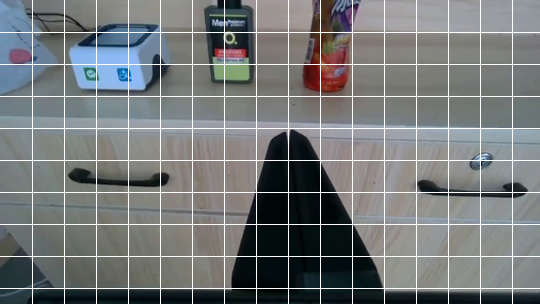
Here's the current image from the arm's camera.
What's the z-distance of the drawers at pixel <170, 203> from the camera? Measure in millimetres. Measured from the camera, the drawers at pixel <170, 203> are 410mm away.
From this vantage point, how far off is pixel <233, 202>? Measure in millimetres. Looking through the camera, pixel <233, 202> is about 402mm away.
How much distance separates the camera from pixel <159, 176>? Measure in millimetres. The distance between the lens and pixel <159, 176> is 371mm.
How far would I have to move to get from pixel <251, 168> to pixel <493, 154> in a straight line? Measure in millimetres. Between pixel <251, 168> and pixel <493, 154>, the distance is 297mm.
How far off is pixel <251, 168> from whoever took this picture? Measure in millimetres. The z-distance from the camera to pixel <251, 168> is 361mm.
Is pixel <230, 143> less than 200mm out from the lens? Nope
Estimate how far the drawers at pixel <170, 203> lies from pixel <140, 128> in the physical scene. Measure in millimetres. The distance separating pixel <140, 128> and the drawers at pixel <170, 203> is roughly 131mm.
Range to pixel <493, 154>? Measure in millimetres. The image puts pixel <493, 154> at a depth of 329mm.
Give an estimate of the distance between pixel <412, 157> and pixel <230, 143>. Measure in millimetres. Measured in 3D, the distance from pixel <412, 157> to pixel <230, 143> is 225mm.
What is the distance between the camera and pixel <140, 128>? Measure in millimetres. The image puts pixel <140, 128> at a depth of 330mm.
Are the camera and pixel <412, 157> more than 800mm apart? Nope
